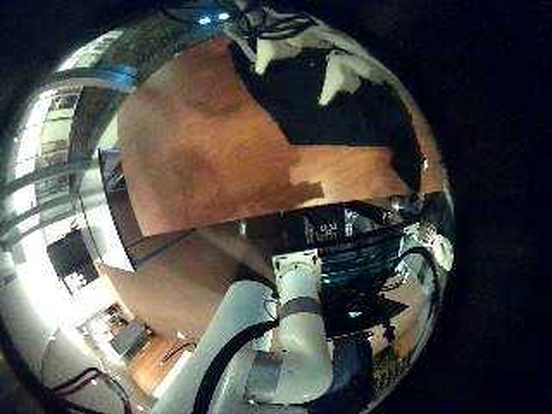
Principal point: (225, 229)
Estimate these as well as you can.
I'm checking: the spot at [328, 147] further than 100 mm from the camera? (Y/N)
Y
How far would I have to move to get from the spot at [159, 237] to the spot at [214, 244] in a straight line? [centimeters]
80.5 cm
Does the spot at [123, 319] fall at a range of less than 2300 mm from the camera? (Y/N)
N
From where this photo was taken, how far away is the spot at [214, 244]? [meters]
1.245 m
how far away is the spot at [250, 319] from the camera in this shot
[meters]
0.778 m
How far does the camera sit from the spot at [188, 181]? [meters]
0.320 m
